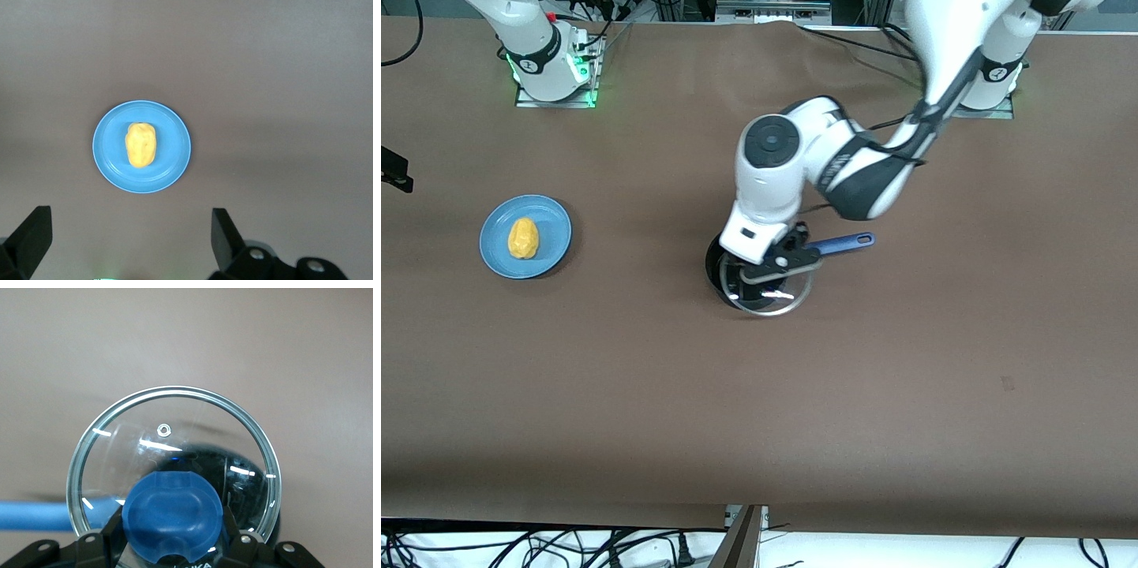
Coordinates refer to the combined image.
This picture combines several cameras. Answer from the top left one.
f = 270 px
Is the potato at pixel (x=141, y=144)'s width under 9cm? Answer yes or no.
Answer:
Yes
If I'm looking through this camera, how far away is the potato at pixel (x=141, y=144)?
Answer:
0.514m
